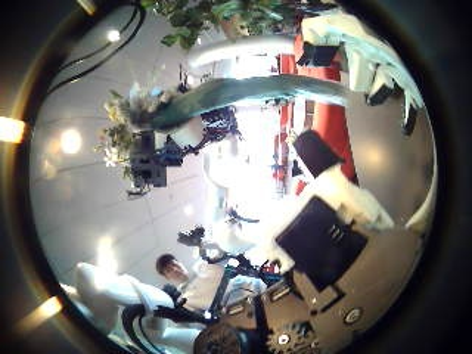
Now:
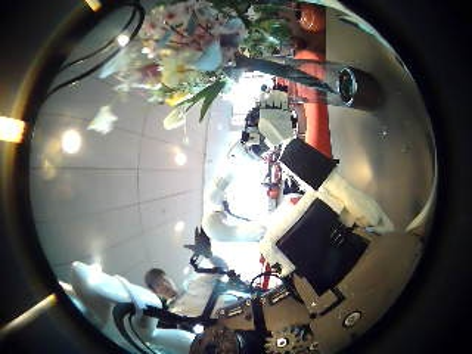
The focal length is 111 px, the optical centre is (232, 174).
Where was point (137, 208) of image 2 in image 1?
[145, 197]
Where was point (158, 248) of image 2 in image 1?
[168, 234]
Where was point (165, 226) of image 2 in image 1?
[175, 211]
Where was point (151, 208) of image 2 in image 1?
[159, 196]
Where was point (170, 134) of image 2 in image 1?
hidden
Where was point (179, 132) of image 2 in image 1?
hidden
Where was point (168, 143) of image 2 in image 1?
hidden
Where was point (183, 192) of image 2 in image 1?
[190, 177]
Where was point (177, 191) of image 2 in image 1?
[184, 176]
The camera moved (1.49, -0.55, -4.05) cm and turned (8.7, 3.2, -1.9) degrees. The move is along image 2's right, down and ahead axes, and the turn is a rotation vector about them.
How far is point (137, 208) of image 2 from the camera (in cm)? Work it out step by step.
In image 1: (145, 197)
Lens distortion: too large to triangulate
Depth by eye: about 134.6 cm
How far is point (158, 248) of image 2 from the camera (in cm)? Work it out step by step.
In image 1: (168, 234)
Lens distortion: too large to triangulate
Depth by eye: about 161.9 cm
